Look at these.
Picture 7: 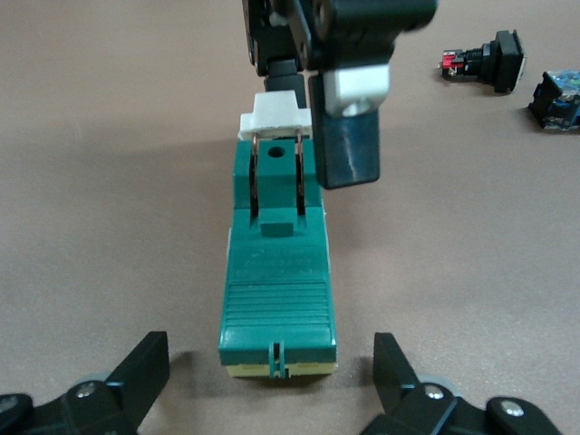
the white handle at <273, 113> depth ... 7 inches
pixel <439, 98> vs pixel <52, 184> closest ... Pixel <52, 184>
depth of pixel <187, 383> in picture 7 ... 6 inches
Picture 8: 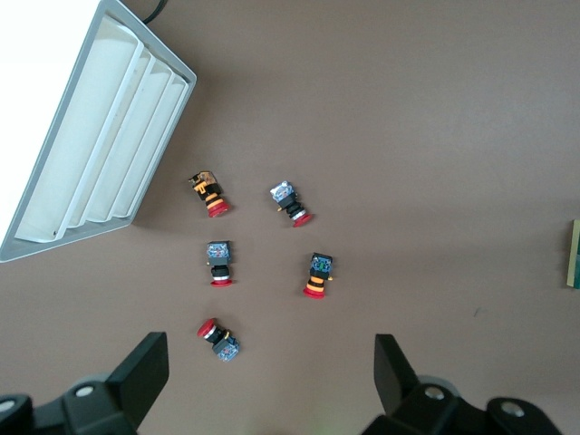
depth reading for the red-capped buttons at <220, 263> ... 24 inches
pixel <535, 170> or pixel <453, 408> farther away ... Pixel <535, 170>
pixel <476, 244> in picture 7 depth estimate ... 8 inches
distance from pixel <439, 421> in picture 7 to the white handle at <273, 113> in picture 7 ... 6 inches
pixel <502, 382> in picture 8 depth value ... 26 inches
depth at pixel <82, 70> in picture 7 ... 13 inches
